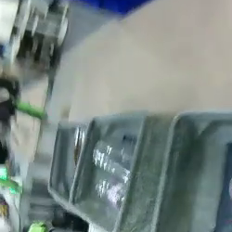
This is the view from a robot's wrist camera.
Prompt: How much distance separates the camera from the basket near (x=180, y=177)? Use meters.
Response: approx. 0.480 meters

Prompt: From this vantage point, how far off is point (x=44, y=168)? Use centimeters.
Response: approx. 281.0 centimeters

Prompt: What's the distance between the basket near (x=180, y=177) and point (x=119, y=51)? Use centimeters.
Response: approx. 53.4 centimeters

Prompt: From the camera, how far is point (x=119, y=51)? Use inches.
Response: approx. 36.7 inches

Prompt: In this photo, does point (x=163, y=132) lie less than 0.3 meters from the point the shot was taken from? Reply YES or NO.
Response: NO

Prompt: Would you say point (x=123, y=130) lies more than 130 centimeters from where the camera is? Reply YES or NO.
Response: NO

